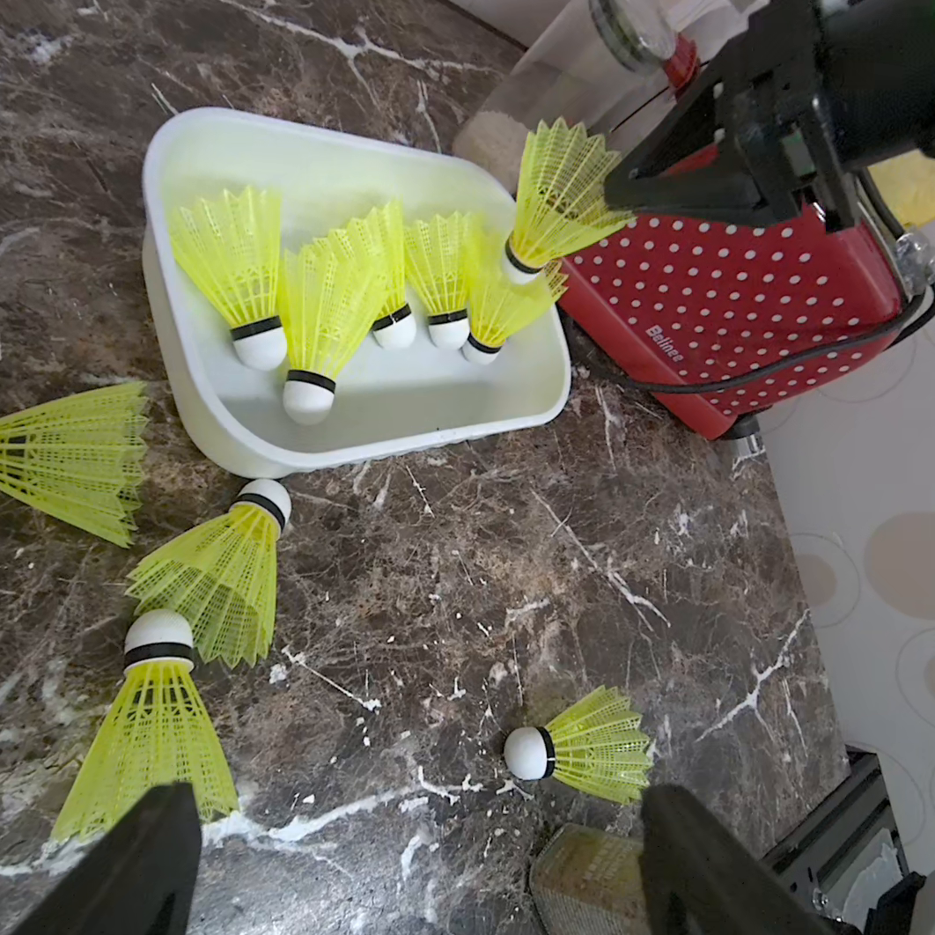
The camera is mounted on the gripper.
Is the neon yellow shuttlecock seen at (x=209, y=577) left or right of the gripper, and by how much? Use meters. Digits only. Positive means right. Answer: -0.08
how far r the fingers from the white storage box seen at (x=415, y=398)
Use meters. Digits only. Answer: 0.30
How far should the end effector advance along its axis to be level with the neon yellow shuttlecock seen at (x=209, y=577)? Use meters. Digits only. Answer: 0.14
